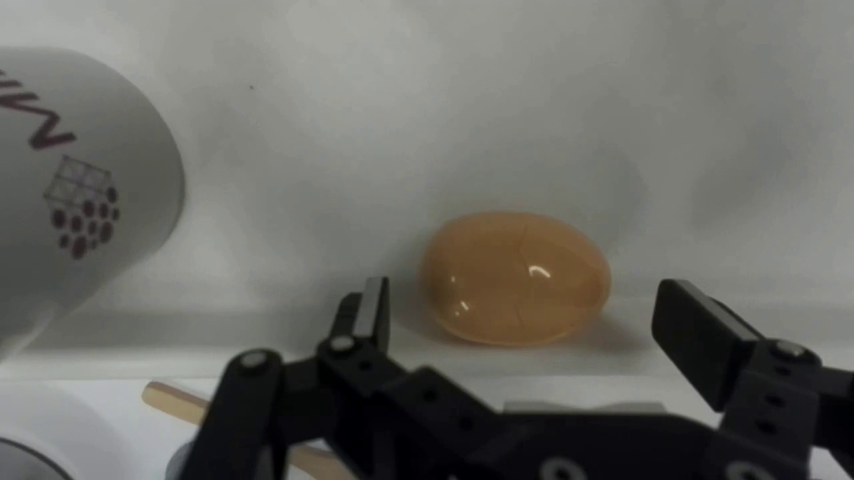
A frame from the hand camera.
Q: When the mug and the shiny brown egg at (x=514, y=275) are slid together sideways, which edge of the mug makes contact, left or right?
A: right
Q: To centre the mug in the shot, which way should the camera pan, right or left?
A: left
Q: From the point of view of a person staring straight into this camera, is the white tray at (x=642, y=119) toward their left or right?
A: left
